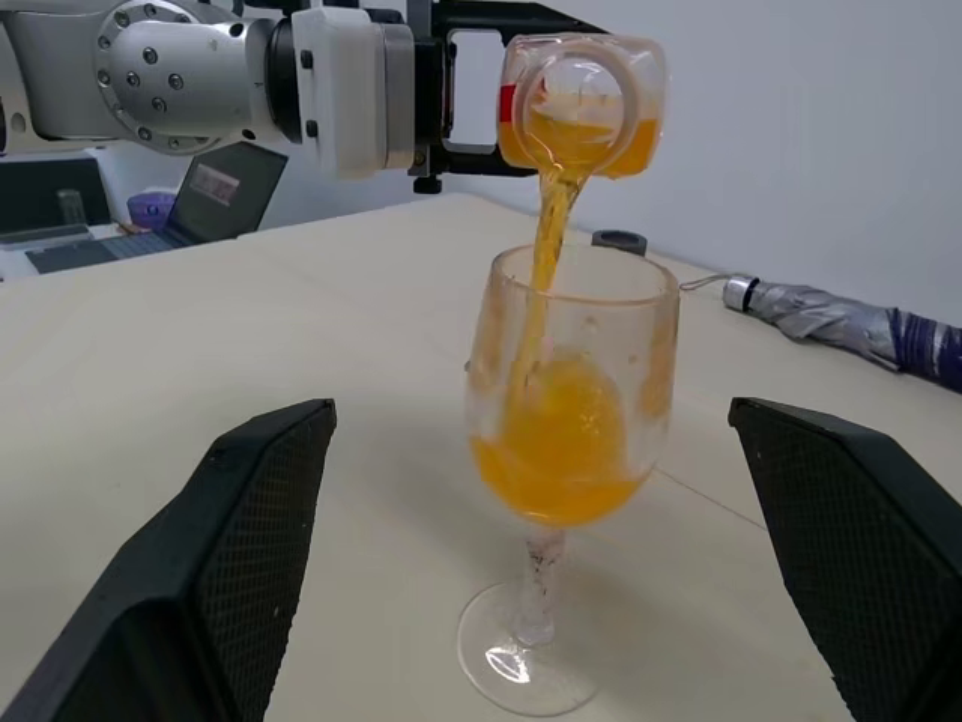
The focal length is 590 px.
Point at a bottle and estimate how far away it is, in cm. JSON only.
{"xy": [582, 97], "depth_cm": 17.8}
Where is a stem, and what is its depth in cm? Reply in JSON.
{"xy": [546, 542], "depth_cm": 22.2}
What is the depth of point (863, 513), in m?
0.070
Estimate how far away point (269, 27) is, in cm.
22.7
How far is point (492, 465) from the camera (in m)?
0.198
